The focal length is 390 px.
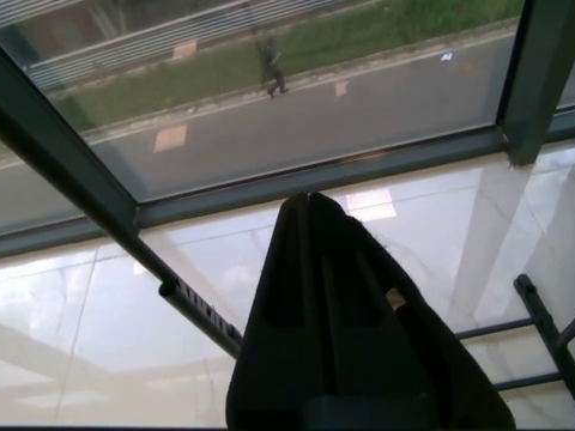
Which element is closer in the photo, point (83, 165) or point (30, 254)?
point (83, 165)

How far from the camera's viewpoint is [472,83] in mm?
1235

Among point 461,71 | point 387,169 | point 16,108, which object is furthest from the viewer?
point 387,169

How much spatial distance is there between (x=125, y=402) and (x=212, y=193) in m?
0.759

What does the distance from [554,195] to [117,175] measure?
4.818 ft

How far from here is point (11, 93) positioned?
1.025 meters

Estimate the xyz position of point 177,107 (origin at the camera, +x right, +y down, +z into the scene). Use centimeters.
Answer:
(-34.0, -33.5, 119.5)

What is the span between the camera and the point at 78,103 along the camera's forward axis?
1.151m

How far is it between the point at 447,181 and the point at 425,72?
378mm

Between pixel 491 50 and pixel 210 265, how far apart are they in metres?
1.106

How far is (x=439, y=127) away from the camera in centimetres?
137.2

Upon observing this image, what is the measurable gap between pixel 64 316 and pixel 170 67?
96.3cm

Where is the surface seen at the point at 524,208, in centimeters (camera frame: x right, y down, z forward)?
(74.0, -2.0, 124.3)

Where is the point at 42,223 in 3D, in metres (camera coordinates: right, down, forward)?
(-1.025, 0.033, 1.586)

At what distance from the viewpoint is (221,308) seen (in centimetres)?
126.3

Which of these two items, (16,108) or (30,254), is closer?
(16,108)

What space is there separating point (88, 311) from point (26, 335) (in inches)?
9.60

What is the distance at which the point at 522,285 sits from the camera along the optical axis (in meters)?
1.088

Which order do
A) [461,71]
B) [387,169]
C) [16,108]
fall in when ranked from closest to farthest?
[16,108] < [461,71] < [387,169]

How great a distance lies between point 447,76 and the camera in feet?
3.949

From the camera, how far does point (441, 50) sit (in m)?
1.134

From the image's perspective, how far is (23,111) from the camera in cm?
105.2

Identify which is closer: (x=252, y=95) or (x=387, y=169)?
(x=252, y=95)
